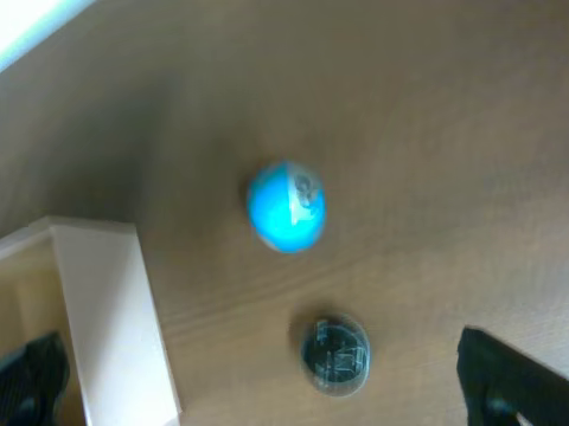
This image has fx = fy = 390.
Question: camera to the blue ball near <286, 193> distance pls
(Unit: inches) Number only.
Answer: 10.7

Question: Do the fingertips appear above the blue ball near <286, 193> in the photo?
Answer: no

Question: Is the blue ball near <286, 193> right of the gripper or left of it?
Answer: right

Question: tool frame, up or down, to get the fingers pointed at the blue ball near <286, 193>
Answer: down

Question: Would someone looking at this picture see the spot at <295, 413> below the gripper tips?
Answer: yes

